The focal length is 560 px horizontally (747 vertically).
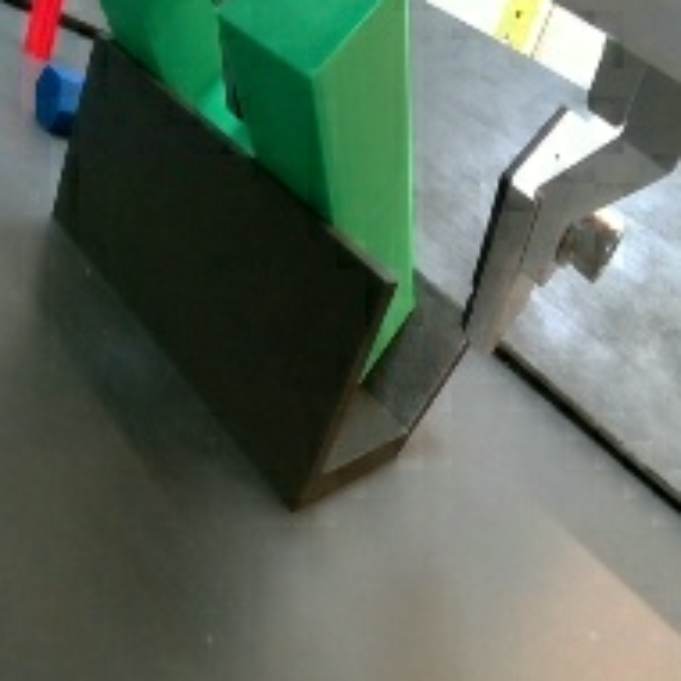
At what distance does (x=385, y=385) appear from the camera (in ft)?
0.626

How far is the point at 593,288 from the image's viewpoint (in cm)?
35.2

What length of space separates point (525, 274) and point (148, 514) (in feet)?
0.273

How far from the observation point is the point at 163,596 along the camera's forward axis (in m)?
0.101

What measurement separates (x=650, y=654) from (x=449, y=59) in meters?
0.372

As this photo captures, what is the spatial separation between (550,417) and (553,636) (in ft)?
0.547

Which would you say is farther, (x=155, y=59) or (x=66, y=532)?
(x=155, y=59)

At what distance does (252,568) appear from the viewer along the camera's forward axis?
0.118 metres

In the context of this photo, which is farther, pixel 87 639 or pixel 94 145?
pixel 94 145

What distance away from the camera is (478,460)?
217 mm

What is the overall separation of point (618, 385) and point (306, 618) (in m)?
0.269

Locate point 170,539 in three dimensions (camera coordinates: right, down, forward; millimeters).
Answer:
(-34, 29, 111)

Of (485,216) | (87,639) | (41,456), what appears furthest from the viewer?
(485,216)

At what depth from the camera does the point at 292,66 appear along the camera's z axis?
0.359ft

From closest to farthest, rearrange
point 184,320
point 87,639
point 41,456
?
1. point 87,639
2. point 41,456
3. point 184,320

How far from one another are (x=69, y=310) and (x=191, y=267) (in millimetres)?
35

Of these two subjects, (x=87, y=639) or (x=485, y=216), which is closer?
(x=87, y=639)

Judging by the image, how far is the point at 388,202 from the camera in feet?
0.493

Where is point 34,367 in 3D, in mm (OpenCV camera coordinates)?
(-70, 5, 127)

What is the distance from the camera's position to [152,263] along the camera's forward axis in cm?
16.1

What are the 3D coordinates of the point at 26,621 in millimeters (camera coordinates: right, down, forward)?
(-48, 32, 85)

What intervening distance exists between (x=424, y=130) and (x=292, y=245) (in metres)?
0.314

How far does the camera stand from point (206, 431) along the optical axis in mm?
143
